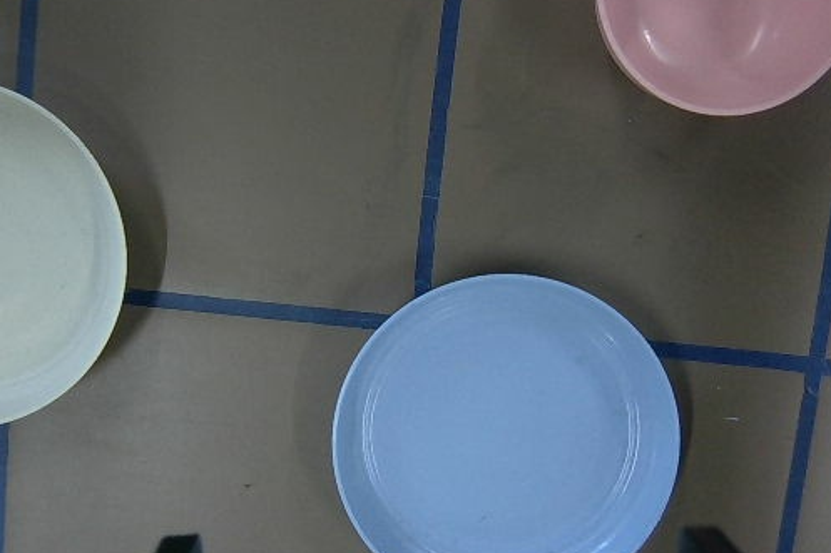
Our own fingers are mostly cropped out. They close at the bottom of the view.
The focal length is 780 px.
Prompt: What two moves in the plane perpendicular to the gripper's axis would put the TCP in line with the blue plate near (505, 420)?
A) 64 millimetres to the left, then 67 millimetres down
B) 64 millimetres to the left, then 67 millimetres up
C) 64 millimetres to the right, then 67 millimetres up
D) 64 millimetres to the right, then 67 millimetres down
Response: D

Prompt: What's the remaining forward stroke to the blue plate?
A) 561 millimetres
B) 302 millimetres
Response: B

